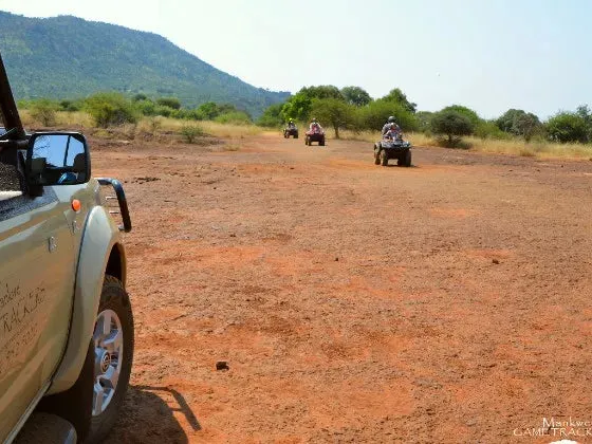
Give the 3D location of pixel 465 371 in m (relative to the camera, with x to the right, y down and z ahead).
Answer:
(1.14, 1.00, 4.88)

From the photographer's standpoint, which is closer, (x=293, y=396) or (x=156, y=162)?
(x=293, y=396)

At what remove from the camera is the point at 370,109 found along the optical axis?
57.3 m

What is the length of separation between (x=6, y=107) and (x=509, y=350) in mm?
3949

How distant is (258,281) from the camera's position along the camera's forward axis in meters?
7.06

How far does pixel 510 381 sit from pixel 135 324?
2.77 metres

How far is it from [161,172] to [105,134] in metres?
18.1

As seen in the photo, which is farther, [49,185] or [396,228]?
[396,228]

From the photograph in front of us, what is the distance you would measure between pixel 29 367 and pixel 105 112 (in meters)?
41.3

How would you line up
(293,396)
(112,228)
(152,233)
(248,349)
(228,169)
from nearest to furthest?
(112,228) → (293,396) → (248,349) → (152,233) → (228,169)

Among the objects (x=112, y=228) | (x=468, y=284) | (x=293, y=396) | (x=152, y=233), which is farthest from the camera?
(x=152, y=233)

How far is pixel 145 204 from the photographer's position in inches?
470

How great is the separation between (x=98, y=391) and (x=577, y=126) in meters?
53.4

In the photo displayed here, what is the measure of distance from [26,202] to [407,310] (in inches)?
170

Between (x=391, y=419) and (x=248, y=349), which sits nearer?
(x=391, y=419)

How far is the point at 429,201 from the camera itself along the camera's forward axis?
1354 centimetres

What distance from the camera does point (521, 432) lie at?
4.01 meters

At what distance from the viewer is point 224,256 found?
8.12 metres

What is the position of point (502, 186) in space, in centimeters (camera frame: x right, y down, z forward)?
(485, -83, 1710)

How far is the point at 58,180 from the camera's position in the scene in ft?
8.29

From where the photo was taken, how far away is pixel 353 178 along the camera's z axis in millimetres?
18100

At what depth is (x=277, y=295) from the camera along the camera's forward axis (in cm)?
658

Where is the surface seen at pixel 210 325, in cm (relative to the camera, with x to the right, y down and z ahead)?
(-67, 81, 567)
